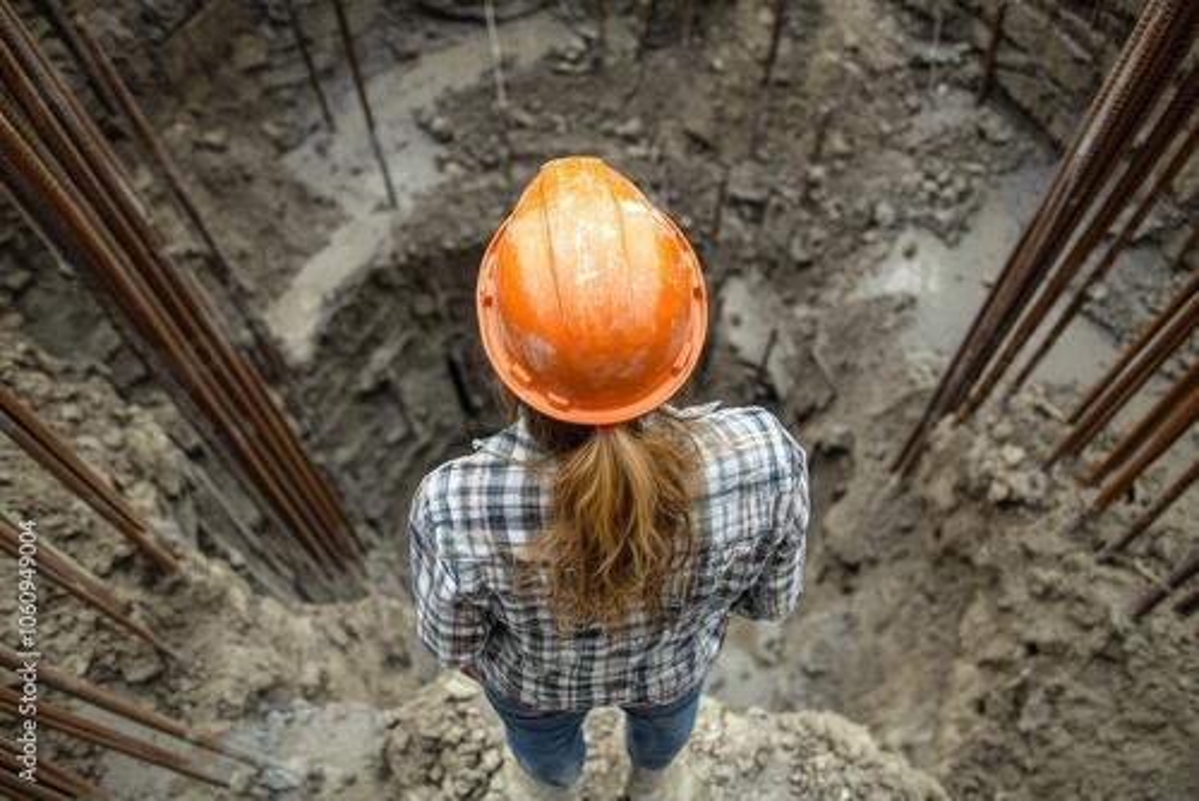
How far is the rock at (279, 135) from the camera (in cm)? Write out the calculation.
Endpoints: (264, 120), (293, 147)
True span ≈ 32.0 cm
Apparent span = √((293 - 264)² + (147 - 120)²) = 40 px
Focal length ≈ 770 px
Distance from the camera = focal length × true span / apparent span = 770 × 32.0 / 40 = 616.0 cm
